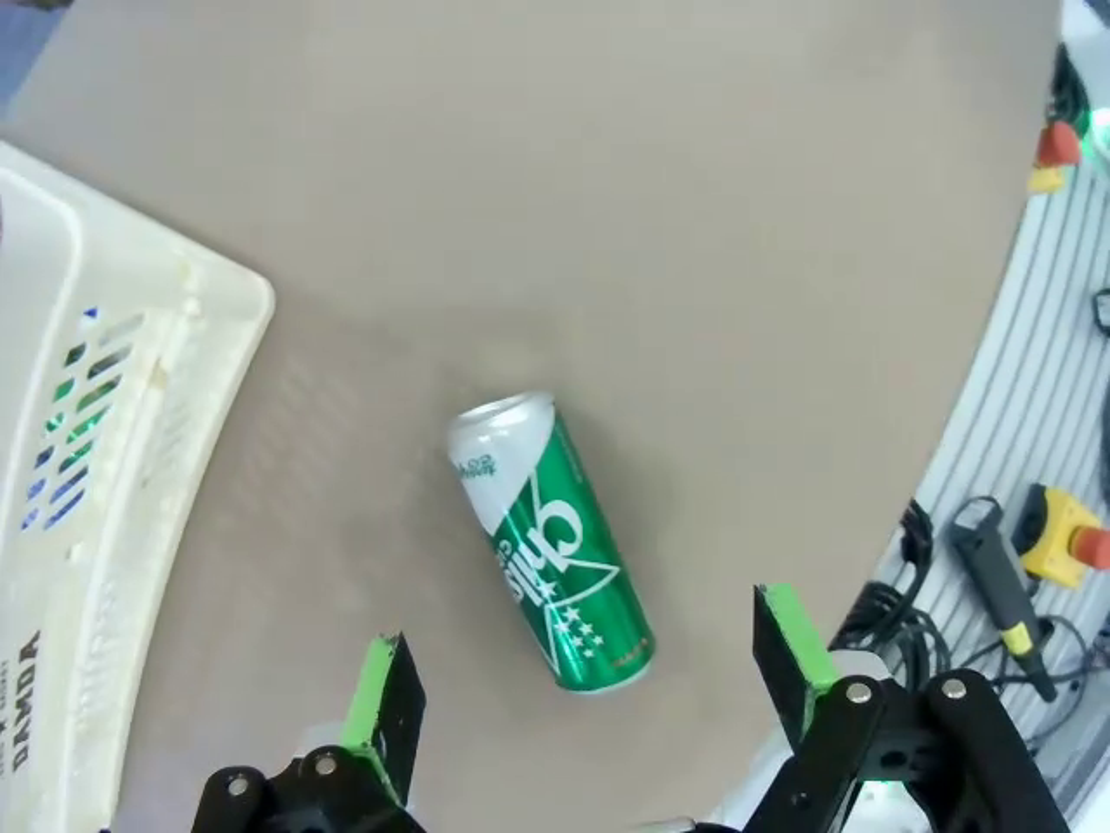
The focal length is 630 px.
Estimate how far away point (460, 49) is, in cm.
27.5
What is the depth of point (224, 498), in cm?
28.5
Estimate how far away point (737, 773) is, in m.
0.337
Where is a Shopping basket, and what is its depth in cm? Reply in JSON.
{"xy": [104, 523], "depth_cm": 19.0}
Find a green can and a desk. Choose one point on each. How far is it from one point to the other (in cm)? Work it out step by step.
Green can: at (550, 540), depth ≈ 25.5 cm
Desk: at (694, 228), depth ≈ 29.9 cm
Difference across the image ≈ 16.2 cm
Depth difference = 29.9 − 25.5 = 4.4 cm
Straight-line distance = √(difference across the image² + depth difference²) = √(16.2² + 4.4²) = 16.8 cm
